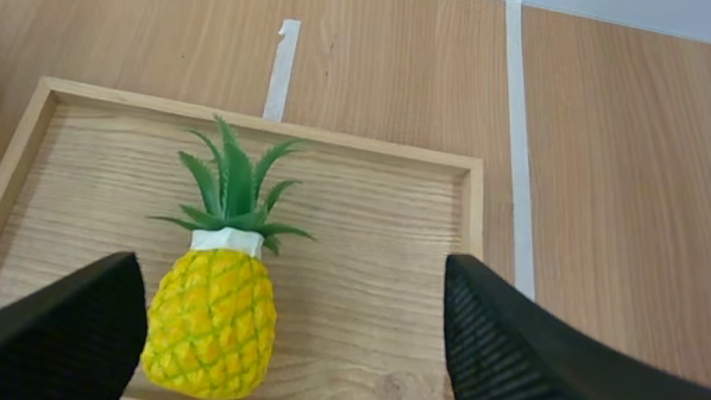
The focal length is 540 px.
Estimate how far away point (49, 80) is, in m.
0.306
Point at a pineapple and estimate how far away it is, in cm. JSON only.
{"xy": [214, 318], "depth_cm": 22.4}
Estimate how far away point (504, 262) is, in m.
0.327
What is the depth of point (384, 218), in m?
0.318
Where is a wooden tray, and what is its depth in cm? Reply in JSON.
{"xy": [356, 381], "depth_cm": 27.6}
